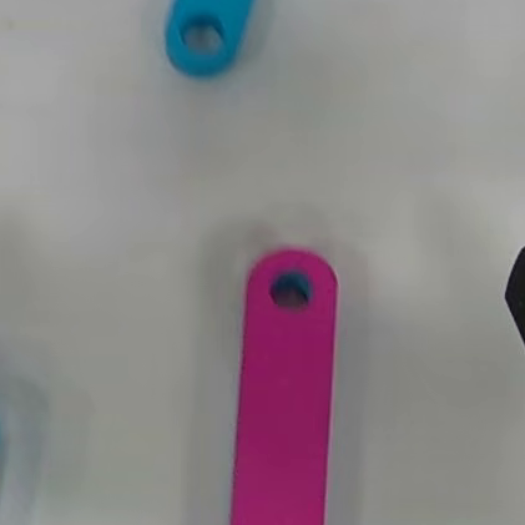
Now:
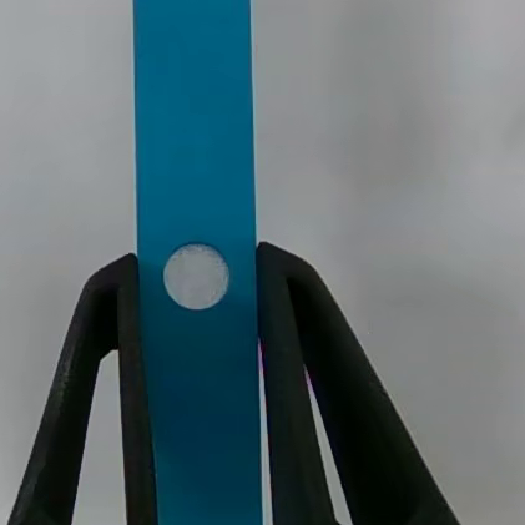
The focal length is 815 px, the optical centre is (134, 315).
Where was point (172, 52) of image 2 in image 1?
out of view
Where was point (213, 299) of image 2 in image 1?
out of view
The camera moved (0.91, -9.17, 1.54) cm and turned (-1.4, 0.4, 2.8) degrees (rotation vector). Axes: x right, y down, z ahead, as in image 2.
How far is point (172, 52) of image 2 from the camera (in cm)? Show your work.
Same point in image 1: out of view, so can't triangulate
Estimated depth ≈ 12.8 cm
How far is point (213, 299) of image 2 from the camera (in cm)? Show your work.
Same point in image 1: out of view, so can't triangulate
Estimated depth ≈ 12.7 cm
